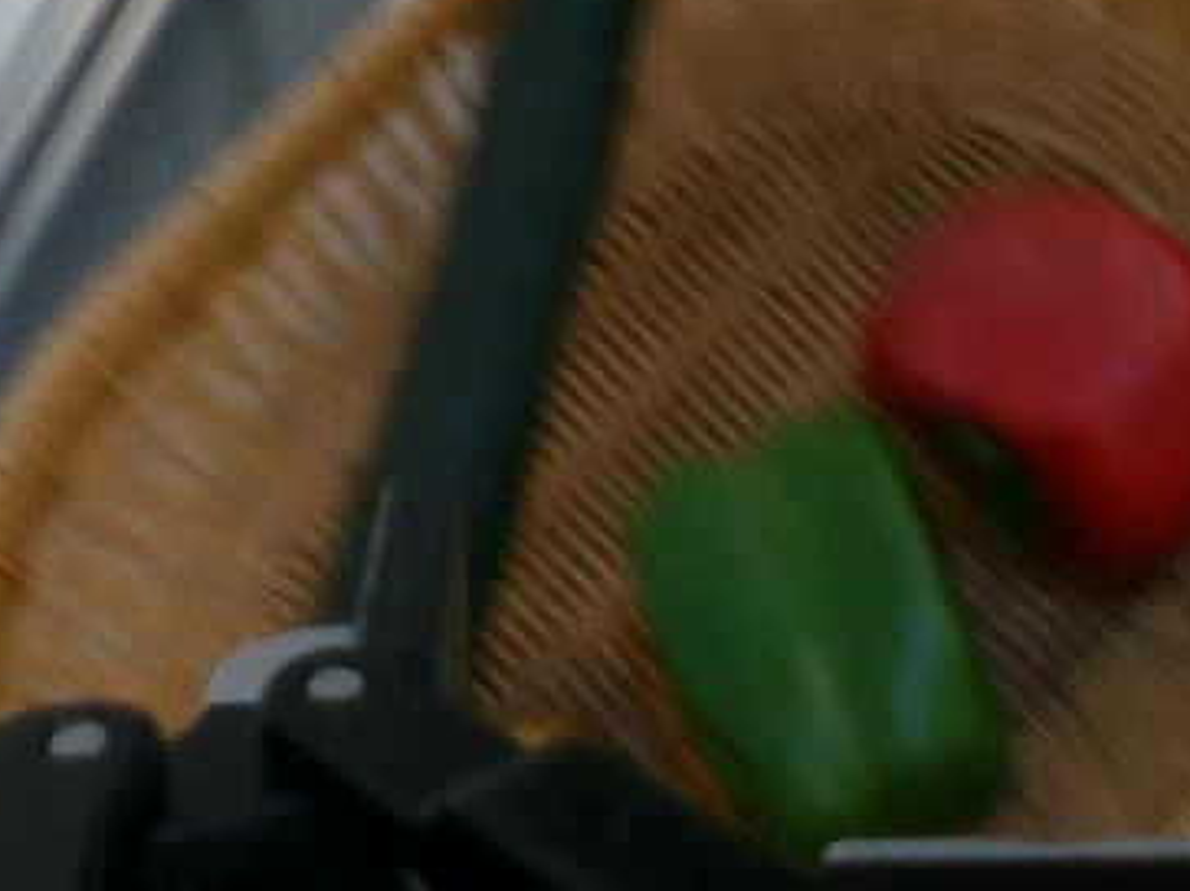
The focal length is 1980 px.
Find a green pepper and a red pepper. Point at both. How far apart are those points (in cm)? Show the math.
Green pepper: at (821, 630), depth ~ 40.7 cm
Red pepper: at (1070, 365), depth ~ 42.0 cm
Offset in the image plane ~ 7.6 cm
Depth offset = 42.0 - 40.7 = 1.3 cm
Distance = sqrt(offset in the image plane**2 + depth offset**2) = sqrt(7.6**2 + 1.3**2) = 7.7 cm
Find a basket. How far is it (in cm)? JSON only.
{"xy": [234, 388], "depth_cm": 51.0}
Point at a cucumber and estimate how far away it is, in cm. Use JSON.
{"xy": [526, 188], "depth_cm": 47.9}
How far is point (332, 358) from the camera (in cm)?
51.7
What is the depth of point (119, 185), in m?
0.858
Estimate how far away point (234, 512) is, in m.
0.508
